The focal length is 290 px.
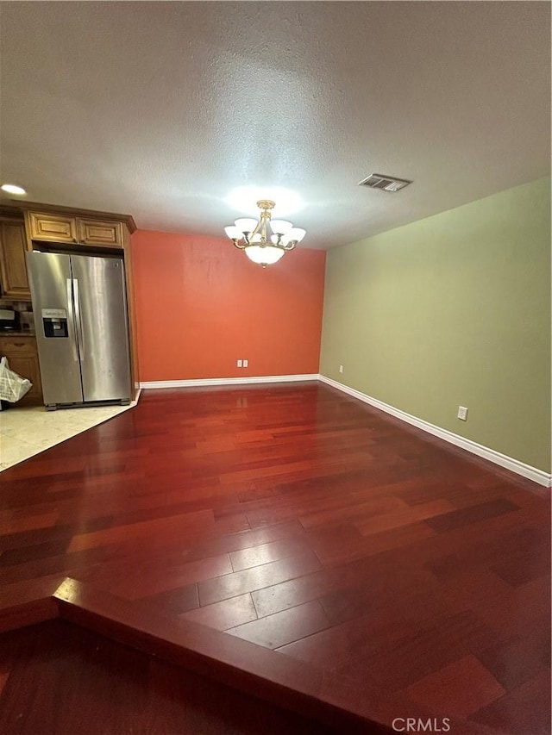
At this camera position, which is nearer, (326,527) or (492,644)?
(492,644)

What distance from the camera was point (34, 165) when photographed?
2.30 m

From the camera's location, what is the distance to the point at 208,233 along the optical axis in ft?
14.0

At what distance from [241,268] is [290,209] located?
1778 mm

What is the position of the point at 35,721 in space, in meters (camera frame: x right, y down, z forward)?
(-0.80, 1.18, 0.98)

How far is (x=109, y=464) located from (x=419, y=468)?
2622mm

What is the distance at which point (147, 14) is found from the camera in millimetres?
1112

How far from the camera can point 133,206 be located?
10.5ft

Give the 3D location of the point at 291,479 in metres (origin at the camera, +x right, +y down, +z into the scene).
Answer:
(0.13, 0.88, 2.31)

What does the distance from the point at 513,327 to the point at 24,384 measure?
521 centimetres

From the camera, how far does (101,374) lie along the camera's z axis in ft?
12.3

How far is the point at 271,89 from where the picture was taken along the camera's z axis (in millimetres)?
1449

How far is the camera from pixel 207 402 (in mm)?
4051

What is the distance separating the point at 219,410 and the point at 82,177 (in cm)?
268

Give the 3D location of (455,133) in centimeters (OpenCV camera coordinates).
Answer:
(106, -138, 173)

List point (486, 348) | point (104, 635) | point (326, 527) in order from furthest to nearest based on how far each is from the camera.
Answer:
point (486, 348), point (326, 527), point (104, 635)

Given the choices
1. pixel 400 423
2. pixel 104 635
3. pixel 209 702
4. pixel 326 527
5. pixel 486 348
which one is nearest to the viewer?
pixel 209 702

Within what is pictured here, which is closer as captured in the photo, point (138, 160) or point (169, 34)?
point (169, 34)

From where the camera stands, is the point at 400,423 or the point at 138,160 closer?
the point at 138,160

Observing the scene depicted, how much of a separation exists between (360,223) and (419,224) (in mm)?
653

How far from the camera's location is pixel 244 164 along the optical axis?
7.12 feet

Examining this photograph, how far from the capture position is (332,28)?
1.13m

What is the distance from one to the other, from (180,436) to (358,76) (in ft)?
9.69
